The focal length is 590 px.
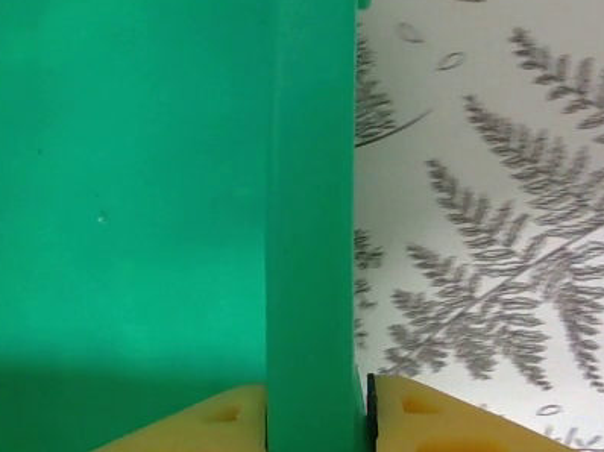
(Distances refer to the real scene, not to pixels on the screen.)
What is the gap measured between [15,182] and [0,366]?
46mm

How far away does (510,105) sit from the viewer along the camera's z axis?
5.58 inches

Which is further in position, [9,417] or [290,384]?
[9,417]

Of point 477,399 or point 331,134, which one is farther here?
point 477,399

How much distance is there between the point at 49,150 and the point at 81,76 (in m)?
0.020

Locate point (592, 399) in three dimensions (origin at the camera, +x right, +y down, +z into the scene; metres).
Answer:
(0.070, 0.042, 0.145)

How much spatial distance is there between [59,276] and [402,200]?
0.286 ft

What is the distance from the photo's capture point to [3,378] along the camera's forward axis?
0.151 m

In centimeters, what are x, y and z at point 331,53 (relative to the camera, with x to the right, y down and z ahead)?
(0.3, -2.0, 6.8)

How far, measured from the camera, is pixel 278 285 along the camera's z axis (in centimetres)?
7.0

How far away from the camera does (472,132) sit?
0.469ft

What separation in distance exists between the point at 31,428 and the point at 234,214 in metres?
0.074

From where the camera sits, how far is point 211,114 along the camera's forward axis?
145mm

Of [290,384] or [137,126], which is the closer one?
[290,384]

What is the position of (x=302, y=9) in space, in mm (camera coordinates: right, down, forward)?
(0, -25, 68)

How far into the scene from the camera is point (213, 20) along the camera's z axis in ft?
0.470

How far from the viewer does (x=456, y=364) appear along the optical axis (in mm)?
147

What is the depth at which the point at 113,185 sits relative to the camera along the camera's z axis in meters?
0.147

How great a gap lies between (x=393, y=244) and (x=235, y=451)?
84 mm

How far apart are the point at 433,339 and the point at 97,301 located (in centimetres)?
8.3

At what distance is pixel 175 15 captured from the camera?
0.471 ft
